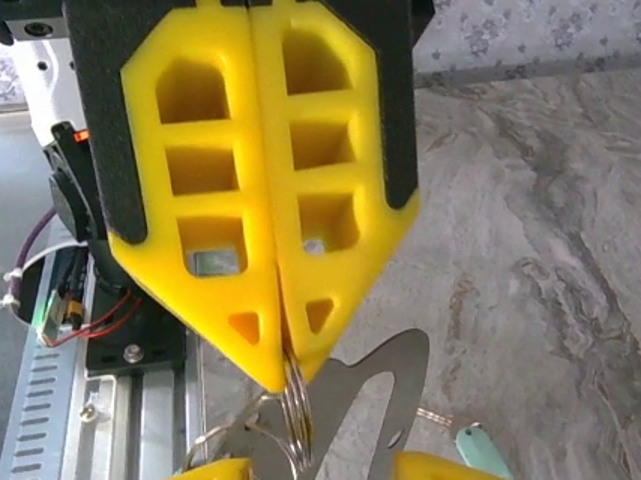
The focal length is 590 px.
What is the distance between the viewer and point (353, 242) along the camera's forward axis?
98 millimetres

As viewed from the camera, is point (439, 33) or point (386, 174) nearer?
point (386, 174)

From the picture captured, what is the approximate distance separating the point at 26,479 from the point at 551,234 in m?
0.448

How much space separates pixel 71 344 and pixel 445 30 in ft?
1.847

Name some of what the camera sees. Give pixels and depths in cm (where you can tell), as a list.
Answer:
- keyring [299,414]
- key [478,449]: 36.5 cm

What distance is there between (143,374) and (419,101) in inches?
17.62

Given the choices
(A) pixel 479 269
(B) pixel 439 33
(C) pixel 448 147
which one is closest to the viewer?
(A) pixel 479 269

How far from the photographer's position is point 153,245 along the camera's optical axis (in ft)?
0.293

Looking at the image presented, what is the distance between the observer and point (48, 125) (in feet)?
1.205

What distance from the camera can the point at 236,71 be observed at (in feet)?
0.289

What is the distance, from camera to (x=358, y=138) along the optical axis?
0.094 m

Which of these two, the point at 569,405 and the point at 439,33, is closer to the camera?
the point at 569,405

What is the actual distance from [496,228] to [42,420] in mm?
393

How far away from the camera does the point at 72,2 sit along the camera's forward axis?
83 mm

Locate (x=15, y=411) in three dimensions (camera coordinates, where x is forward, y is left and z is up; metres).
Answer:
(0.394, 0.209, -0.118)

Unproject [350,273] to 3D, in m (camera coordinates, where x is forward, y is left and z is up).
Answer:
(0.097, -0.005, -0.006)

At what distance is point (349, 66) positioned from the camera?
92 millimetres

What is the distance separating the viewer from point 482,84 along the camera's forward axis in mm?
718
